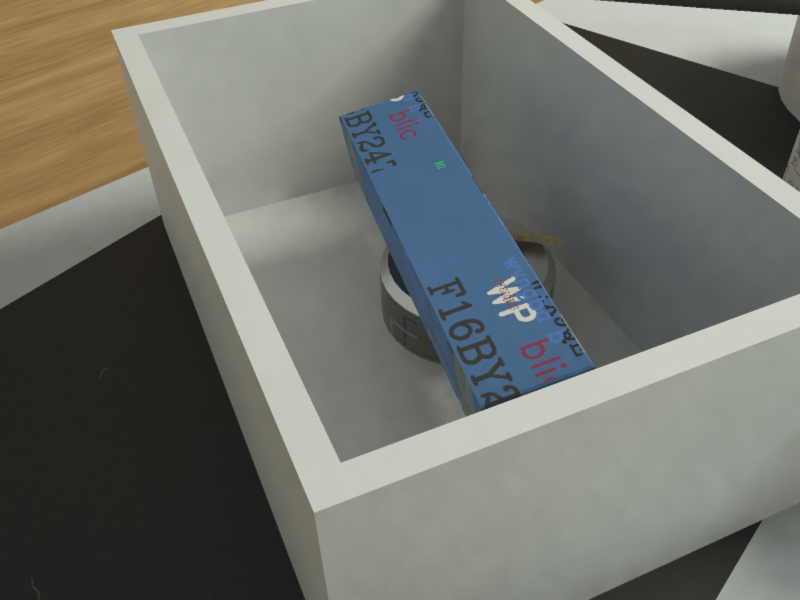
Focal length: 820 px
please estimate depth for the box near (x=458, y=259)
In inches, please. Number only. 12.7
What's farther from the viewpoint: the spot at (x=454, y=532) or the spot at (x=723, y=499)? spot at (x=723, y=499)
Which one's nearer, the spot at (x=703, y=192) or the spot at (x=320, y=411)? spot at (x=703, y=192)
